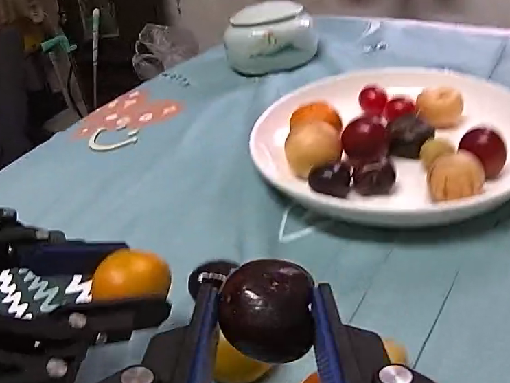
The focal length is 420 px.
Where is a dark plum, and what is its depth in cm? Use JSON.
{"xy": [267, 309], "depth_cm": 11.0}
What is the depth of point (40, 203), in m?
0.387
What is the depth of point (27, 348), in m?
0.126
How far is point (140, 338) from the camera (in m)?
0.235
